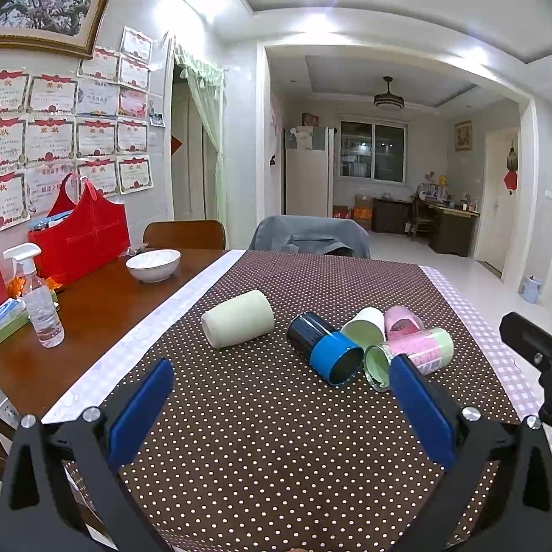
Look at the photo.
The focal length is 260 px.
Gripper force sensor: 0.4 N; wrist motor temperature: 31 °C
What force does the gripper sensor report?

0.4 N

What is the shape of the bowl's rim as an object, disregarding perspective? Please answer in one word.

Round

Depth reading at the pink cup near 404,323?

388 mm

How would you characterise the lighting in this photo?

Bright indoor ceiling lighting

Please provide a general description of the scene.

The photo shows a home interior with a table covered by a dark polka-dot cloth, on which several cups lie on their sides between the two gripper jaws. A red bag, a bowl and a clear spray bottle stand on the wooden surface to the left, beneath a wall of certificates. An archway opens onto a further room with a refrigerator, a window and a desk.

